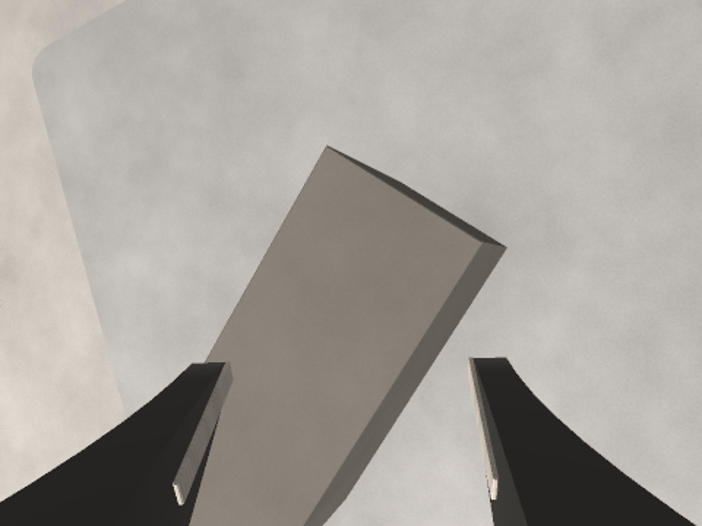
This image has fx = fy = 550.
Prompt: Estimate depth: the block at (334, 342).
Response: 17.3 centimetres.

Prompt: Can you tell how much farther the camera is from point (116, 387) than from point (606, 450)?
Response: by 8.9 centimetres

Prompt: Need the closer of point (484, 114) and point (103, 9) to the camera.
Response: Point (484, 114) is nearer.

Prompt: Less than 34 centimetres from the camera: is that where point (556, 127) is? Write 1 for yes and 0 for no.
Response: 1

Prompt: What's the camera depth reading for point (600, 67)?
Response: Roughly 22.2 centimetres.

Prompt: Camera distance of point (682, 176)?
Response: Depth: 21.1 centimetres.

